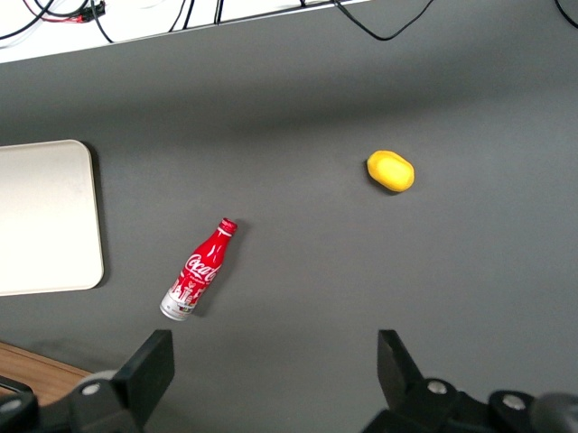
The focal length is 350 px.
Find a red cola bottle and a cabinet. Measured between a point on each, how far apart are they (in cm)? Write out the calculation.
Red cola bottle: pixel (200, 271), depth ≈ 57.2 cm
Cabinet: pixel (32, 378), depth ≈ 58.1 cm
Offset across the image ≈ 34.0 cm
Depth offset = 58.1 - 57.2 = 0.9 cm
Distance = √(offset across the image² + depth offset²) = √(34.0² + 0.9²) = 34.0 cm
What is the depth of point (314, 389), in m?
0.621
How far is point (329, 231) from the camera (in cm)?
60.9
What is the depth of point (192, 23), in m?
0.608
